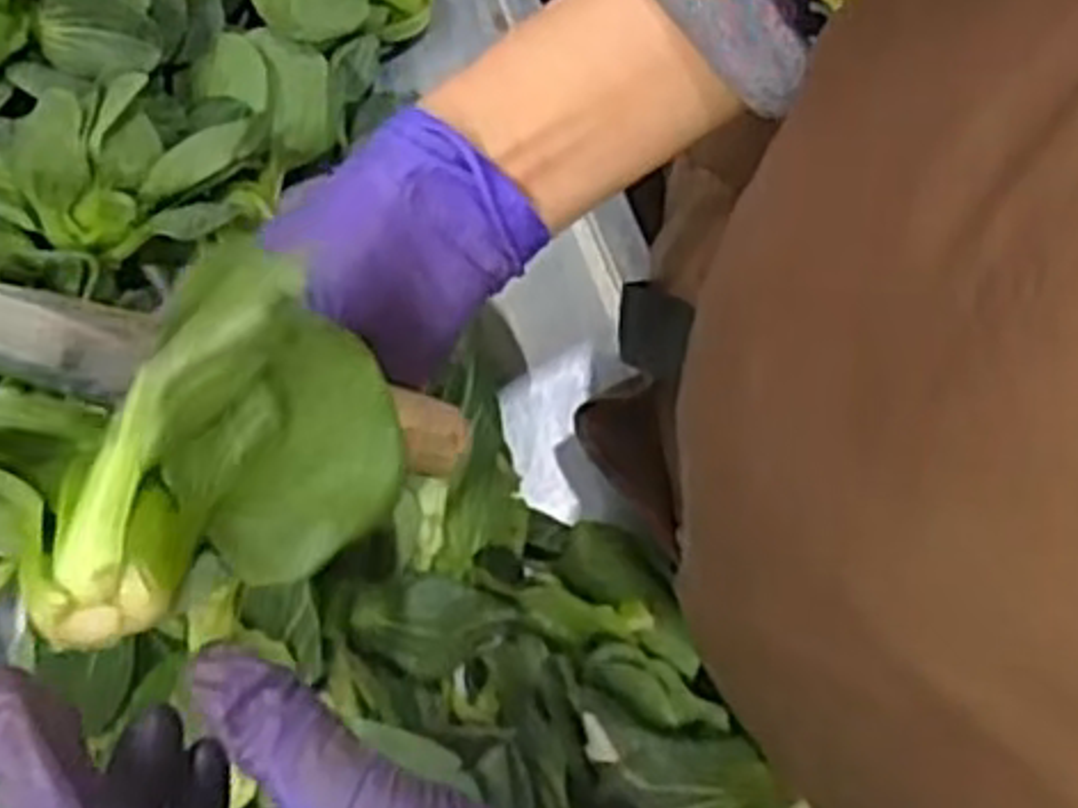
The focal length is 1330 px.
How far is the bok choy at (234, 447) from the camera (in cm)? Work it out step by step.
Opposite edges: (287, 259), (65, 653)
Actual span ≈ 11.4 cm
Span in pixels = √((287 - 65)² + (653 - 259)²) = 452 px
Depth = focal length · actual span / span in pixels = 1330 · 11.4 / 452 = 33.5 cm
